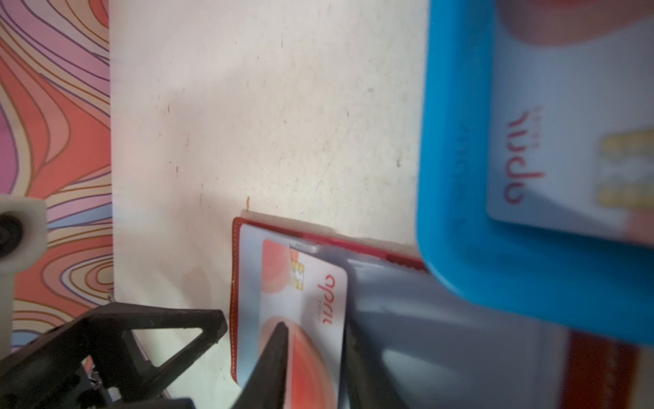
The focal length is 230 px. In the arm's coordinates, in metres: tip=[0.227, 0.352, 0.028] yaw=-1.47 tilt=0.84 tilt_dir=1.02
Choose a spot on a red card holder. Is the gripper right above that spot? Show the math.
Red card holder: at (233, 284)
Where the gripper would land: (321, 327)
Offset right in the picture: about -0.076 m
Offset up in the picture: about 0.001 m
Picture right, in the arm's axes = (cos(yaw), sin(yaw)) = (cos(-1.47), sin(-1.47)) = (0.101, -0.995)
Picture up, in the arm's axes = (-sin(yaw), cos(yaw)) = (0.995, 0.101)
Move = offset right * picture right + offset up * picture up = -0.076 * (0.101, -0.995) + 0.001 * (0.995, 0.101) = (-0.007, 0.076) m
Target = tip + move = (0.227, 0.352) + (-0.007, 0.076) = (0.220, 0.428) m
Distance to move = sqrt((-0.007)^2 + 0.076^2) = 0.076 m
Lined up (within 0.02 m)? 0.076 >= 0.02, so no
